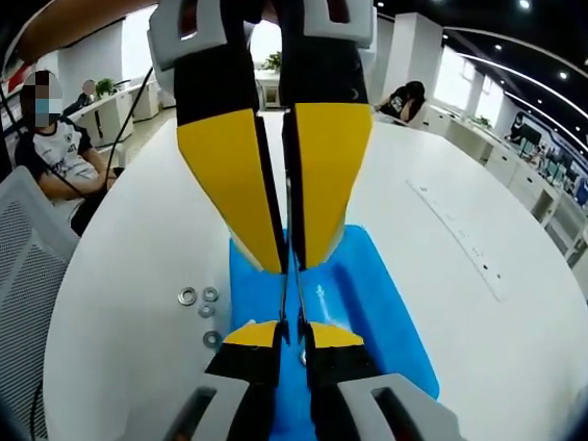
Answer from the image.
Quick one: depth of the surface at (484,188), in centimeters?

The surface at (484,188) has a depth from the camera of 46.3 cm.

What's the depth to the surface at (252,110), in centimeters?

The surface at (252,110) appears at a camera distance of 4.9 cm.

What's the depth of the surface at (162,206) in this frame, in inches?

From where the picture was taken, the surface at (162,206) is about 10.7 in away.

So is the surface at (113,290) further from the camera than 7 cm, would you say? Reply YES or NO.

YES.

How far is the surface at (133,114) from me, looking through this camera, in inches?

From the lens, the surface at (133,114) is about 113.7 in away.

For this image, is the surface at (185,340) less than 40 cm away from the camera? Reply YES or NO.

YES.

